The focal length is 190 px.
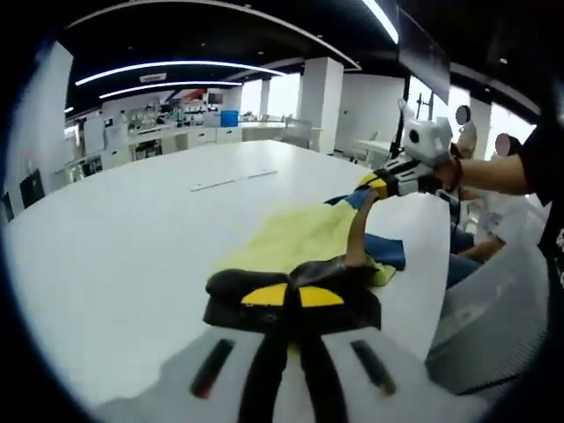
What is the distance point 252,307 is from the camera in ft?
0.274

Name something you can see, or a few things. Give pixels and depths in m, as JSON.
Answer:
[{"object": "white counter", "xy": [131, 228], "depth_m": 0.279}]

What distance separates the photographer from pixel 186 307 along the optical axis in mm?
175

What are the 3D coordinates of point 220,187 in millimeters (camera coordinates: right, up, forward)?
(-191, 55, 487)

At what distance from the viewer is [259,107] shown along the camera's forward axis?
5972 millimetres

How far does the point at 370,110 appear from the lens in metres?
4.287

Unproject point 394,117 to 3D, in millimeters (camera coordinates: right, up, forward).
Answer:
(2728, 2346, 3905)

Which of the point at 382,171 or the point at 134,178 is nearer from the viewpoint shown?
the point at 382,171

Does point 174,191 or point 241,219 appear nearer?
point 241,219

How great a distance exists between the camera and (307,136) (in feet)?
9.432

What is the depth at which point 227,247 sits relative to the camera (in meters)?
0.283

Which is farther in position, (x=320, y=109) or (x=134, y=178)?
(x=320, y=109)

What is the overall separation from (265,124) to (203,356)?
3588 millimetres

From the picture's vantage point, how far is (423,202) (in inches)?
21.06

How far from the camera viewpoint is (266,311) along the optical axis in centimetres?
8.1

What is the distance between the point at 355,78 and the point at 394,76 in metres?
1.201

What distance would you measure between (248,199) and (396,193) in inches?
12.58

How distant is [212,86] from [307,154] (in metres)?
7.081
